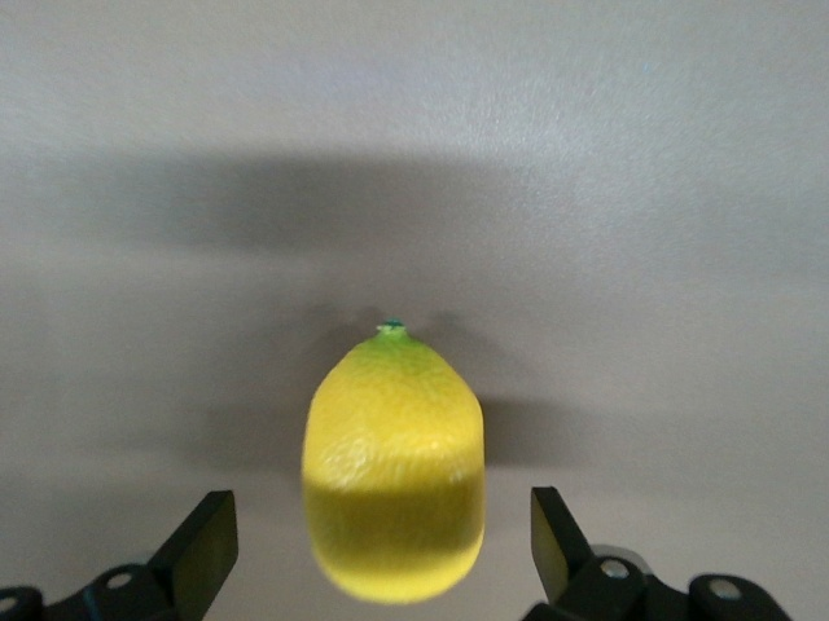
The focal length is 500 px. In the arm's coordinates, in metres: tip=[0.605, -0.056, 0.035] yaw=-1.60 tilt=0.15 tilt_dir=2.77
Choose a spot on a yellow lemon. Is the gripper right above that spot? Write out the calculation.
Yellow lemon: pixel (393, 466)
Where the gripper would land: (384, 494)
Gap right in the picture ≈ 0.006 m
Gap up in the picture ≈ 0.027 m
Picture right, in the arm's axes = (cos(yaw), sin(yaw)) = (cos(-1.60), sin(-1.60)) = (-0.029, -1.000)
Picture up, in the arm's axes = (-sin(yaw), cos(yaw)) = (1.000, -0.029)
Move = gap right × picture right + gap up × picture up = 0.006 × (-0.029, -1.000) + 0.027 × (1.000, -0.029) = (0.027, -0.007) m
Goal = tip + move = (0.605, -0.056) + (0.027, -0.007) = (0.632, -0.063) m
Length of the move = √(0.027² + (-0.007)²) = 0.028 m
Lined up (within 0.02 m)? 0.028 ≥ 0.02, so no
